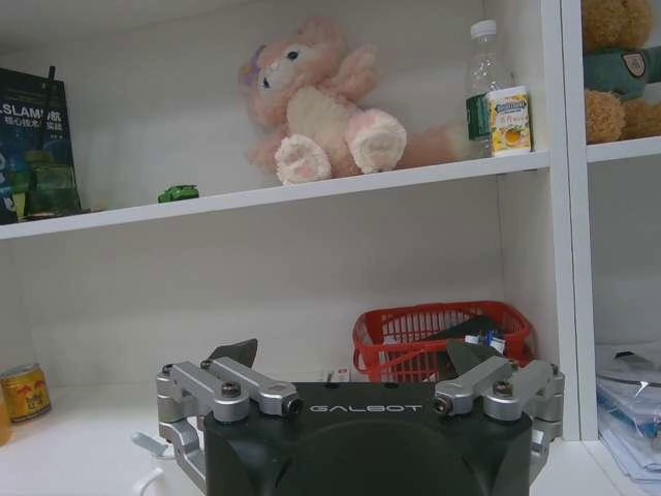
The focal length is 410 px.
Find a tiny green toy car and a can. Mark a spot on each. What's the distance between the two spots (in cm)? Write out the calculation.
Tiny green toy car: pixel (184, 191), depth: about 57.5 cm
Can: pixel (24, 382), depth: about 70.9 cm
Gap in the image plane: about 45.7 cm
Depth gap = 70.9 - 57.5 = 13.4 cm
Distance = sqrt(gap in the image plane^2 + depth gap^2) = sqrt(45.7^2 + 13.4^2) = 47.6 cm
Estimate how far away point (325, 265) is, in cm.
74.0
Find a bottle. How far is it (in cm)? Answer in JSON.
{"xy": [488, 74], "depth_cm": 52.6}
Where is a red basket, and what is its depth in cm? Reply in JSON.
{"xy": [409, 361], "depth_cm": 56.0}
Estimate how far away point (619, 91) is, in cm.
54.1
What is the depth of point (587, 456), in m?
0.459
